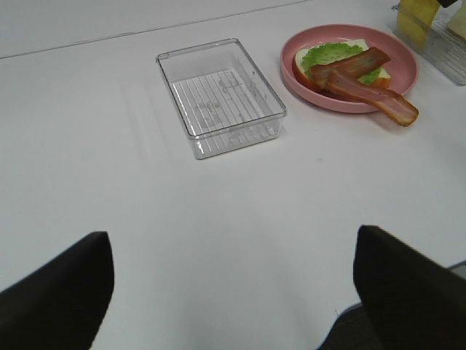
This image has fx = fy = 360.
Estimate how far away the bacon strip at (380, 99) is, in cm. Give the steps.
Actual span ≈ 13.0 cm
Endpoints: (329, 75), (416, 117)
Span in the image = √((416 − 329)² + (117 − 75)²) = 97 px
Distance from the camera = focal length × actual span / span in the image = 360 × 13.0 / 97 = 48.2 cm
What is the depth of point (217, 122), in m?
0.52
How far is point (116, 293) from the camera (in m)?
0.36
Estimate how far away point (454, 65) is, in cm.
56.2
